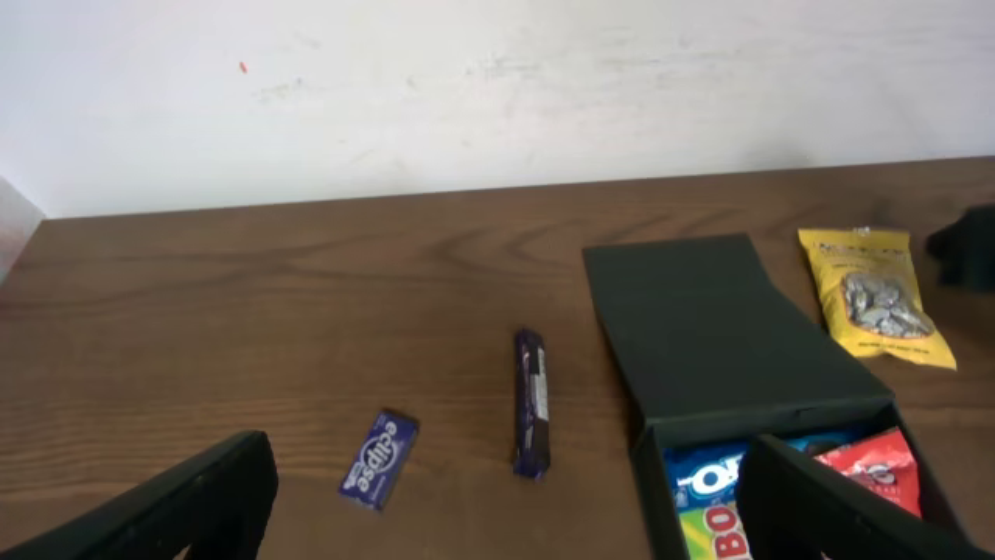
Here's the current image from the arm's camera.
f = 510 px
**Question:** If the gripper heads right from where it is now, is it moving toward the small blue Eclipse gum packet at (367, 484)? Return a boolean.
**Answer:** false

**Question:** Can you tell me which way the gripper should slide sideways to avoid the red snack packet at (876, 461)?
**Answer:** left

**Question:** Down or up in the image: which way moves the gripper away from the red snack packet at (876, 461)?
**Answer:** up

